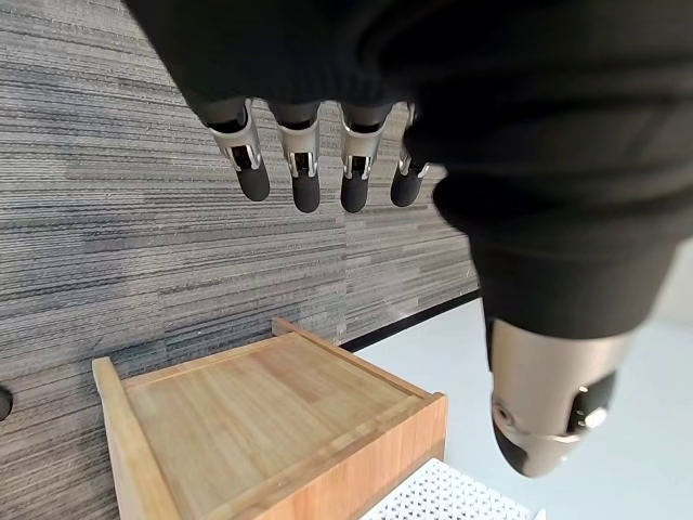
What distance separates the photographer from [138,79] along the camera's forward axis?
535 mm

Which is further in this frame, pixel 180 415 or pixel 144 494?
pixel 180 415

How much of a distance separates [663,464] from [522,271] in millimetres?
664

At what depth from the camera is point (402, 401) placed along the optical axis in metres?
0.431

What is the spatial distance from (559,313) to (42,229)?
64.6 cm

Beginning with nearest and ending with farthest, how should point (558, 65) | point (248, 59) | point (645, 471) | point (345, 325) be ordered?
point (558, 65)
point (248, 59)
point (645, 471)
point (345, 325)

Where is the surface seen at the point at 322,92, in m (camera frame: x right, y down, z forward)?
(-0.007, -0.039, 0.072)

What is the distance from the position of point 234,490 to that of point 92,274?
16.77 inches

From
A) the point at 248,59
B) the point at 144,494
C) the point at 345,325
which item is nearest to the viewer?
the point at 248,59

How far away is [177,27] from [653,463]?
71.9cm

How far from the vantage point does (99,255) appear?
53.2 centimetres

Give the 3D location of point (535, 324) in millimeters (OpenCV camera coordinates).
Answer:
(36, 9, 67)

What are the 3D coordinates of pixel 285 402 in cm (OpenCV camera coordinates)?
(-8.9, 16.1, 43.6)

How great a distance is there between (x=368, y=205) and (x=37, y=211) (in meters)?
0.647

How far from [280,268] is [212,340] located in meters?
0.203

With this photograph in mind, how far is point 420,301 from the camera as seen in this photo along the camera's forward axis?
1.092 meters

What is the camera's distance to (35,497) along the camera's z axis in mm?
521

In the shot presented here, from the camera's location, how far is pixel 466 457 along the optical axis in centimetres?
52.7

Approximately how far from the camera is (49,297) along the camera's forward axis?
1.637 ft

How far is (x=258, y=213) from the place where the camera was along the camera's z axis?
2.289 feet

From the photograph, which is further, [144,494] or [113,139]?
[113,139]

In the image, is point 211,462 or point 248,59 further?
point 211,462

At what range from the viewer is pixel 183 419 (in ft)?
1.324
